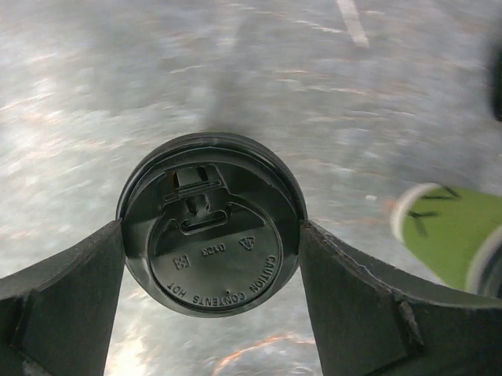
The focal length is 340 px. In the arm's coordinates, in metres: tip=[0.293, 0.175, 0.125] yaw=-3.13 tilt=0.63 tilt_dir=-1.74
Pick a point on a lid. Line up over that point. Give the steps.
Lid: at (211, 205)
Spot straight below the gripper: (211, 227)
Error right in the picture ≈ 0.000 m
Error up in the picture ≈ 0.011 m
Picture right, in the arm's axes = (cos(yaw), sin(yaw)) = (cos(-3.13), sin(-3.13)) = (-1.000, -0.012)
Picture up, in the arm's axes = (-sin(yaw), cos(yaw)) = (0.012, -1.000)
Move = error right × picture right + error up × picture up = 0.000 × (-1.000, -0.012) + 0.011 × (0.012, -1.000) = (0.000, -0.011) m
Goal = tip + move = (0.293, 0.175) + (0.000, -0.011) = (0.293, 0.164) m
Distance to move = √(0.000² + (-0.011)²) = 0.011 m
Lined up already (within 0.02 m)? 0.011 < 0.02, so yes
